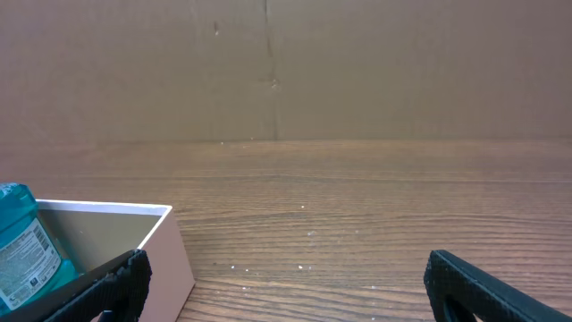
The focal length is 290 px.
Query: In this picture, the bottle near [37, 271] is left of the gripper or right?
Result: left
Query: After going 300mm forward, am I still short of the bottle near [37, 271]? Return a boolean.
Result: false
